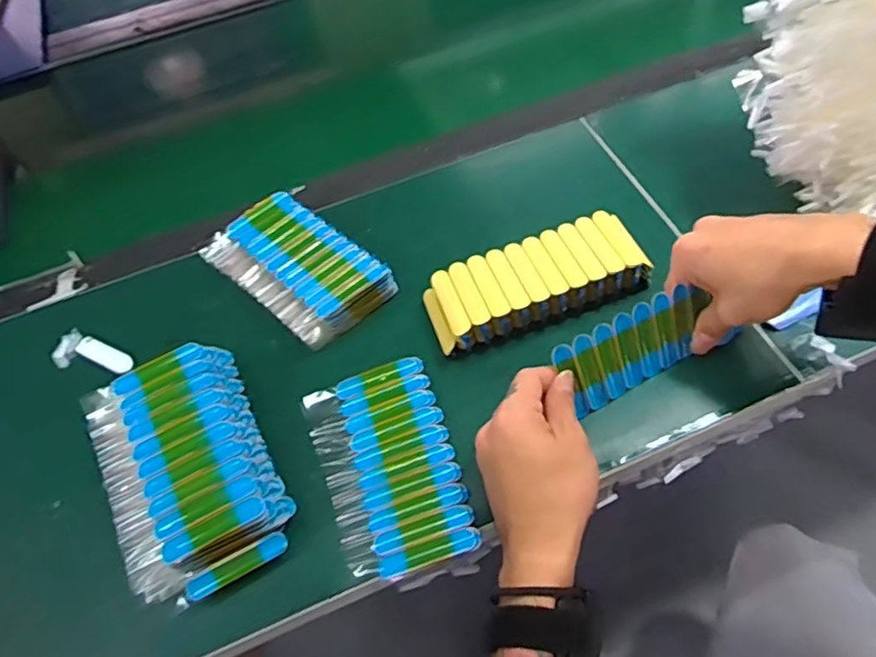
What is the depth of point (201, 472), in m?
0.399
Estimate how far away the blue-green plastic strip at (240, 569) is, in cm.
39.2
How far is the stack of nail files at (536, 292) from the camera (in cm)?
48.9
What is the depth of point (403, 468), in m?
0.425
